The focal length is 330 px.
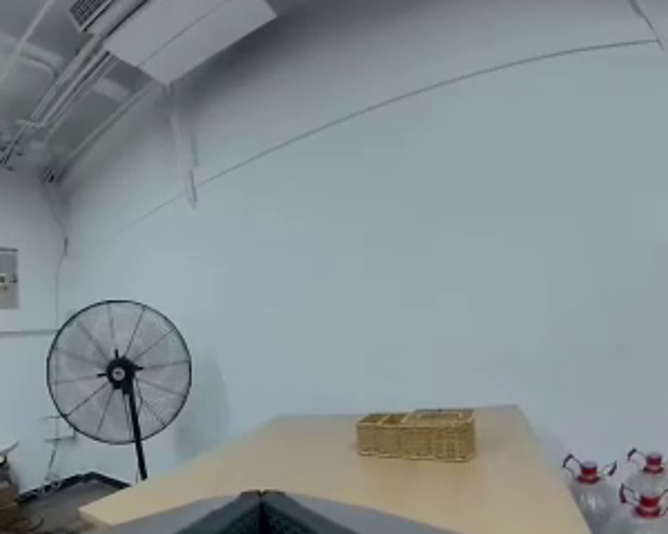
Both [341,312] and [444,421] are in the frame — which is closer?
[444,421]

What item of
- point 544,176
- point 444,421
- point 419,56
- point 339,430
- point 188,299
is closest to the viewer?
point 444,421

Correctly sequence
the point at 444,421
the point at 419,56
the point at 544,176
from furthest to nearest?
the point at 419,56 → the point at 544,176 → the point at 444,421

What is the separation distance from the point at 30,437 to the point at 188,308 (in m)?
2.14

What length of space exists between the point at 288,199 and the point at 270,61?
38.07 inches

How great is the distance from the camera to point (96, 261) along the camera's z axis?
2492 mm

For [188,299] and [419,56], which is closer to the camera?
[419,56]

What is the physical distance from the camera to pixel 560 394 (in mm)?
1218

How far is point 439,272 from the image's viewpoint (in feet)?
4.85

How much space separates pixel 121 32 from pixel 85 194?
175.8 cm

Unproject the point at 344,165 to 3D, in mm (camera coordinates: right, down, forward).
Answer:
(57, -510, 1727)

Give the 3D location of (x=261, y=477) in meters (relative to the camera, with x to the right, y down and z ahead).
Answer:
(-0.173, 0.543, 0.749)

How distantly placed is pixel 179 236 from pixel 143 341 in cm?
78.3

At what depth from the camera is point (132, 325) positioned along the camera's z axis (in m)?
1.64

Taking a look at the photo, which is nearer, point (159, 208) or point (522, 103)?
point (522, 103)

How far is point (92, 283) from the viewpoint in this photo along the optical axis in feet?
8.15

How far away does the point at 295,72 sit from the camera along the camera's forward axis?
1928 mm

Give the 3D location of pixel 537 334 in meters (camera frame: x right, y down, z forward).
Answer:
(0.830, 0.243, 1.291)

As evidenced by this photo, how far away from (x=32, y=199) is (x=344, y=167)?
3.15 meters

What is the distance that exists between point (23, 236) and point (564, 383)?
4.16 m

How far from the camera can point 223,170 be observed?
204.2cm

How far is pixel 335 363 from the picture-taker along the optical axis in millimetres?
1595

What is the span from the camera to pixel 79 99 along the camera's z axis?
212.7 centimetres
